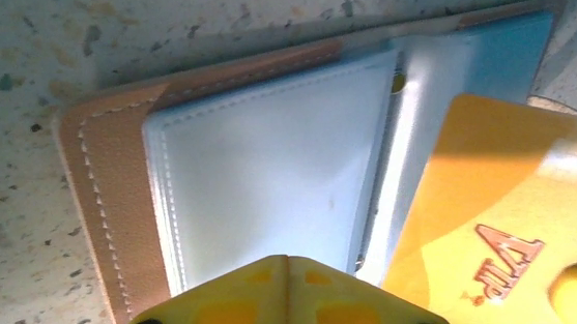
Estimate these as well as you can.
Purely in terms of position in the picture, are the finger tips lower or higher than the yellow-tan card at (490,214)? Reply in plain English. The finger tips are lower in the picture.
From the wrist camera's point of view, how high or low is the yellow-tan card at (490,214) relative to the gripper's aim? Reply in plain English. From the hand camera's perspective, the yellow-tan card at (490,214) is offset from the gripper centerline by 0.9 cm up.
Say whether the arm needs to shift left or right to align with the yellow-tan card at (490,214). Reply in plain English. To reach the yellow-tan card at (490,214), the hand has to go right.
